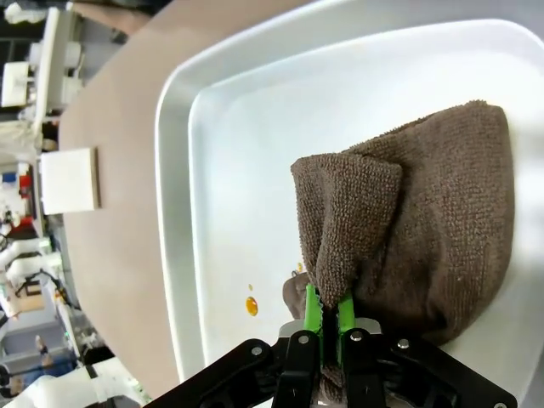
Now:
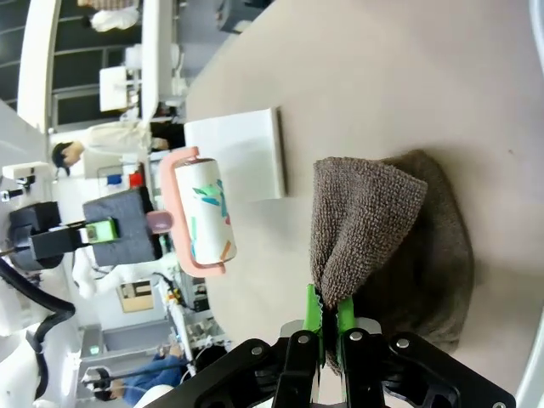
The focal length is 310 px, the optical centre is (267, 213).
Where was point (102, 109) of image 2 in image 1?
[3, 104]
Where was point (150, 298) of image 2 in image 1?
[41, 298]
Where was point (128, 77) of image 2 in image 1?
[30, 74]
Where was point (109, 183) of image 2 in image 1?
[4, 180]
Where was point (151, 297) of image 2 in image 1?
[42, 297]
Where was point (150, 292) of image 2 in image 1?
[39, 292]
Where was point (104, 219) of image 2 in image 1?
out of view
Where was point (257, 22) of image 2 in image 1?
[94, 79]
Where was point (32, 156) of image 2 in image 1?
out of view
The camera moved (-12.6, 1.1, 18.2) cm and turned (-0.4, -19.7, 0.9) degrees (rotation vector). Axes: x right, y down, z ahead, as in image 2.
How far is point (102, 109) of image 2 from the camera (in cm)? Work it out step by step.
In image 1: (3, 104)
Lens distortion: too large to triangulate
Depth ≈ 405.4 cm
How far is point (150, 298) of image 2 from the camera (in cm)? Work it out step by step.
In image 1: (41, 298)
Lens distortion: too large to triangulate
Depth ≈ 281.7 cm
